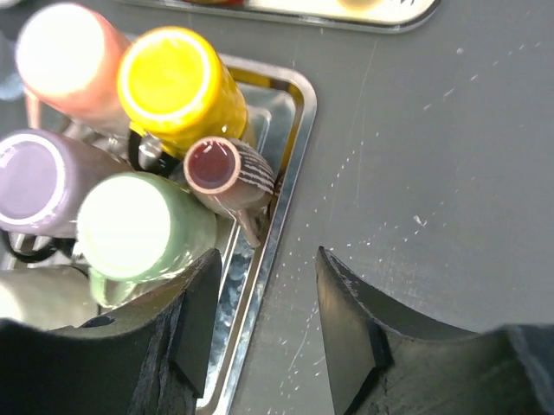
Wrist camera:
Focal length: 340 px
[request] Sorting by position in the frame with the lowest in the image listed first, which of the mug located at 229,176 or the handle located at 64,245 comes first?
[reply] the handle
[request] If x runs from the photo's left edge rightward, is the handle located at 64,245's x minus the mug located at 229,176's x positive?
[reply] no
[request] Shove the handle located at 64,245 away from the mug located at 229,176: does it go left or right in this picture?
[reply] left
